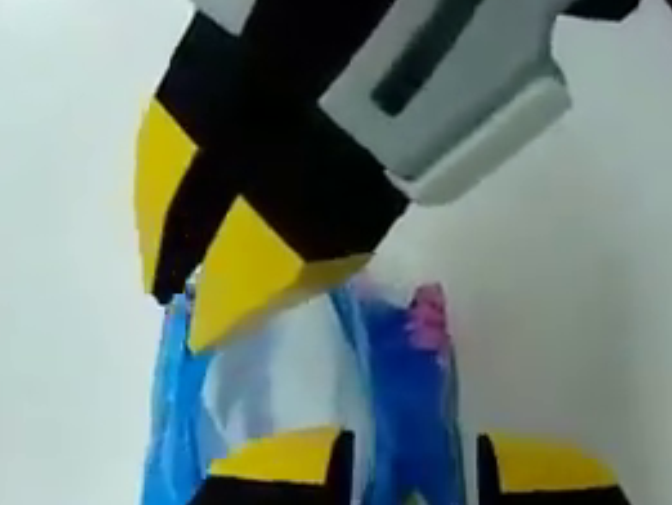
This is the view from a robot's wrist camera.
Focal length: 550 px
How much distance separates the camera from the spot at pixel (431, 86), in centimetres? 7.8 cm
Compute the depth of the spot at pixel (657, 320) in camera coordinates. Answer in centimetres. 20.0 cm
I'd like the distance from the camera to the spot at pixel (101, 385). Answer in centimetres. 19.3 cm
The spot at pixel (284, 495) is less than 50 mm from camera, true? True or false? false
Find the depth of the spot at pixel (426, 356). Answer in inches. 6.2 in
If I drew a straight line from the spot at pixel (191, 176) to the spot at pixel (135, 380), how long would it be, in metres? 0.117 m
